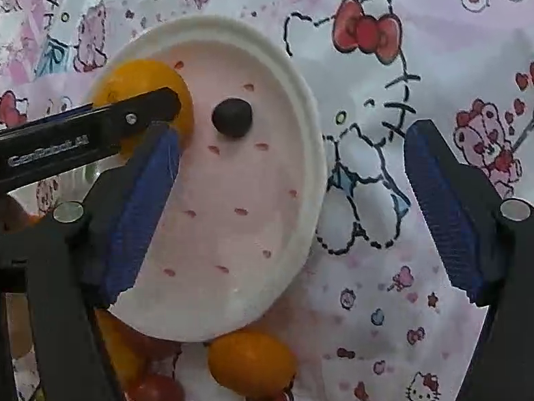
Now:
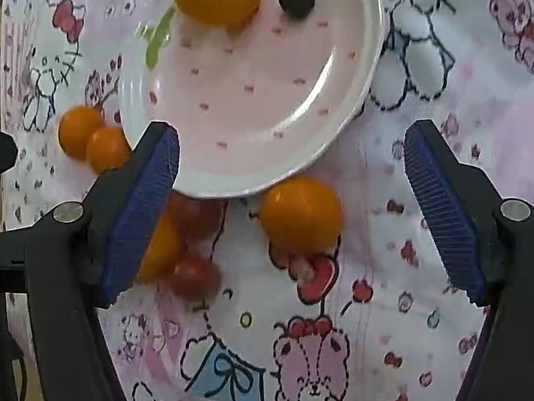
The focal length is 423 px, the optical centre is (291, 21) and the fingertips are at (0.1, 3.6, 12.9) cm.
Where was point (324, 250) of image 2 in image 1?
[278, 385]
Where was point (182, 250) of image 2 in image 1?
[145, 366]
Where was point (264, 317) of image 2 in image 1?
out of view
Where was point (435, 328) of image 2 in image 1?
out of view
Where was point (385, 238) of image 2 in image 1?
[337, 380]
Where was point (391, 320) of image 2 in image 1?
out of view
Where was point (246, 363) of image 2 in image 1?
out of view
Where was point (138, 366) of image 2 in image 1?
out of view
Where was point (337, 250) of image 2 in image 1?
[291, 385]
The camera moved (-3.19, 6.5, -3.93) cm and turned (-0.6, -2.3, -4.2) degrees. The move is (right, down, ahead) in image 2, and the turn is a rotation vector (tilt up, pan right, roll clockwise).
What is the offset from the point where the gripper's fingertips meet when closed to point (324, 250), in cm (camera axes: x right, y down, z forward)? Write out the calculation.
Same point in image 1: (278, 385)
Lens distortion: too large to triangulate
Depth by eye ≈ 19.1 cm
Right of the camera ≈ 1.6 cm
Down from the camera ≈ 11.5 cm
Offset = (right, down, depth) - fingertips = (1.6, 11.5, 19.1) - (0.1, 3.6, 12.9) = (1.5, 7.9, 6.2) cm
If I closed now, would that point be between the fingertips? no
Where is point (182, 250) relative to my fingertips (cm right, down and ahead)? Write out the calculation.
Same point in image 1: (145, 366)
Lens distortion: too large to triangulate
Depth by eye ≈ 22.8 cm
Right of the camera ≈ -6.7 cm
Down from the camera ≈ 14.1 cm
Offset = (right, down, depth) - fingertips = (-6.7, 14.1, 22.8) - (0.1, 3.6, 12.9) = (-6.8, 10.5, 9.9) cm
If I closed now, would that point be between the fingertips? no
